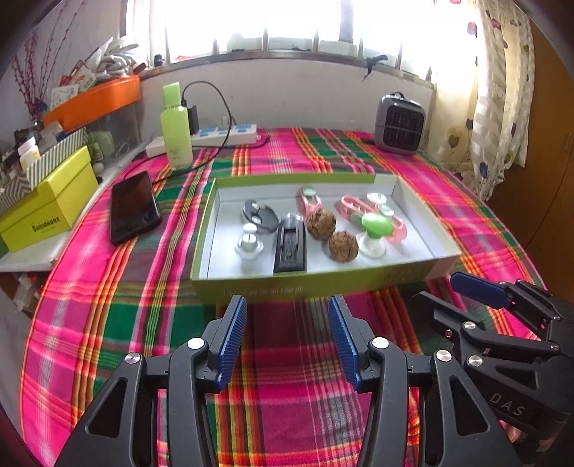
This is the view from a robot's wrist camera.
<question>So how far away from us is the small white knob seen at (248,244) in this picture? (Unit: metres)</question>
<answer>roughly 0.190 m</answer>
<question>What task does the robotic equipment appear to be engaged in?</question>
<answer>Handling small items on a table</answer>
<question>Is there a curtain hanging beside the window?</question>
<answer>Yes, a patterned curtain hangs on the right side of the window.</answer>
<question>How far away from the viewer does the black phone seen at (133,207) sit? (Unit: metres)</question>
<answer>roughly 0.246 m</answer>
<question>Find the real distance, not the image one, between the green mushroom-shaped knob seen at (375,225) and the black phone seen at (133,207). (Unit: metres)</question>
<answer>roughly 0.299 m</answer>
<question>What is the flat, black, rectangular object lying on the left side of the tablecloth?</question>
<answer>A mobile phone</answer>
